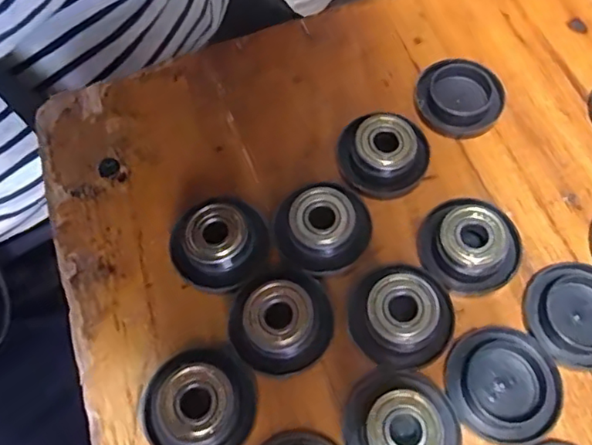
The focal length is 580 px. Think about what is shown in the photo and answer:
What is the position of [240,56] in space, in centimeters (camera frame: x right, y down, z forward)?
(-2.3, -6.8, 23.2)

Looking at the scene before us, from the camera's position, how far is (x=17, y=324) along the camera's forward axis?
0.354m

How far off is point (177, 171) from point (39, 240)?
18.6cm

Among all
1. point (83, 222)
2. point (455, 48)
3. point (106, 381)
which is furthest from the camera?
point (455, 48)

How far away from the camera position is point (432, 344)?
0.180 metres

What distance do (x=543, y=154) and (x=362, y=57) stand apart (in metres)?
0.079

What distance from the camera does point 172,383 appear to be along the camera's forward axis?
0.168m

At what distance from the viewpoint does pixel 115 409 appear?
7.06 inches

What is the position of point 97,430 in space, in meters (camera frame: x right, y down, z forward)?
(-0.058, 0.061, 0.177)

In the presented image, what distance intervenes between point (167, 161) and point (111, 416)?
8.8 cm

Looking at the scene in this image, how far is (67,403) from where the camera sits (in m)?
0.359

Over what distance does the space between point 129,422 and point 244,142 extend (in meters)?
0.101

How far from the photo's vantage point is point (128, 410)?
17.9 cm

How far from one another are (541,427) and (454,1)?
0.168m

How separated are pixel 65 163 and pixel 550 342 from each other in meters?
0.176

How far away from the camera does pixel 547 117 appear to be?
0.213 metres

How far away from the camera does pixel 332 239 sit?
0.185 meters

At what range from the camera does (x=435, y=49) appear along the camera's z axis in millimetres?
227

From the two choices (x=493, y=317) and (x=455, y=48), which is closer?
(x=493, y=317)

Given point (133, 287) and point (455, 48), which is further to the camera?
point (455, 48)

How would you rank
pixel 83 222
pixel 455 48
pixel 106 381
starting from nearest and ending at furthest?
pixel 106 381 < pixel 83 222 < pixel 455 48

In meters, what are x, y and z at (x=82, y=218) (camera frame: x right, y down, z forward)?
(-0.075, -0.002, 0.205)

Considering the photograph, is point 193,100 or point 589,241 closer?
point 589,241
